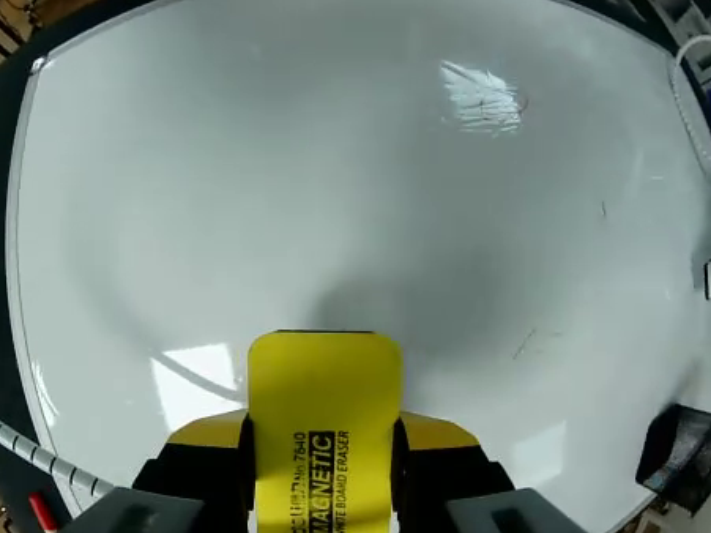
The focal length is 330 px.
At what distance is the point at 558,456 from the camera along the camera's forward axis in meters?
0.182

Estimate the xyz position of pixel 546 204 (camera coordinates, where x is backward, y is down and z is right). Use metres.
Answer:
(-0.193, -0.041, 0.128)

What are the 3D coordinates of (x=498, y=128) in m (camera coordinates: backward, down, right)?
(-0.194, -0.091, 0.097)

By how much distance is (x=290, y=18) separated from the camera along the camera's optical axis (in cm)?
18.4

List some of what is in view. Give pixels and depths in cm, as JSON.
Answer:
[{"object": "white board", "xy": [361, 155], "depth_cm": 18.0}, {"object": "eraser", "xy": [319, 440], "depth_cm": 8.8}]

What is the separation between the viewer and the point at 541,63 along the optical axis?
20.7cm

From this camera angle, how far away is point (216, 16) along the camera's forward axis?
178mm

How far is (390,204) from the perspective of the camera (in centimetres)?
18.0

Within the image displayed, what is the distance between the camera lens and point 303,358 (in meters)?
0.092

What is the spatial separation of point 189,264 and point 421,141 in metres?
0.150

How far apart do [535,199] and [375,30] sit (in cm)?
15.7

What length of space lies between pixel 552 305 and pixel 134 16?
386 mm

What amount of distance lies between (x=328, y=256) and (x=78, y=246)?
16.0 centimetres

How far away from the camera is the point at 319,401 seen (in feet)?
0.297

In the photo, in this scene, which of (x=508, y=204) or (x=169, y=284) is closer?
(x=169, y=284)

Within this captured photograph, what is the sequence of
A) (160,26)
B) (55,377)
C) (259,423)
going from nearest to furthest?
(259,423)
(55,377)
(160,26)

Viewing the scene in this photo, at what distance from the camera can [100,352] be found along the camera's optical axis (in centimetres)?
15.2

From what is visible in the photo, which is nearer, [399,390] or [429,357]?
[399,390]
